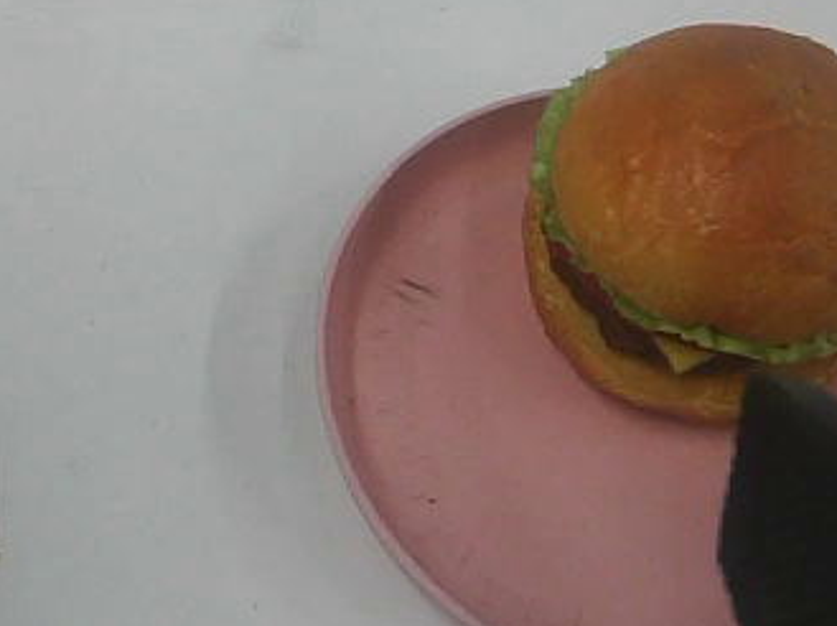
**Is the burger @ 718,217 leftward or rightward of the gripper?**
right

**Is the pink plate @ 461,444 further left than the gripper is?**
no

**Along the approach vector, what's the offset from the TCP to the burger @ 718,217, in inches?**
7.2 in

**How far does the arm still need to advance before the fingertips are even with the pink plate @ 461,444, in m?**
0.220 m

